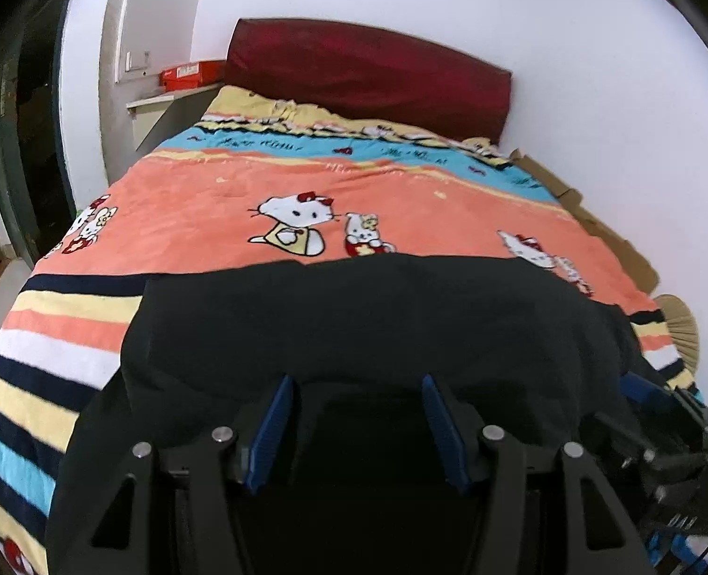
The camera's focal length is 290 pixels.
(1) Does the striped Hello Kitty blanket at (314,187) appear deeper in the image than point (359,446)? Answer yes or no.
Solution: Yes
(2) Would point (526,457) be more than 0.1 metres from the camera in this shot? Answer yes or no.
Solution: No
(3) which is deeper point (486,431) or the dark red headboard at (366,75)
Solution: the dark red headboard at (366,75)
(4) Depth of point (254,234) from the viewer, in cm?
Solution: Roughly 40.2 centimetres from the viewpoint.
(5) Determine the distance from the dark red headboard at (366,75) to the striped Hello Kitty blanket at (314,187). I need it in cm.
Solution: approx 91.1 centimetres
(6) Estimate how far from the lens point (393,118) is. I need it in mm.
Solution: Estimated at 1198 millimetres.
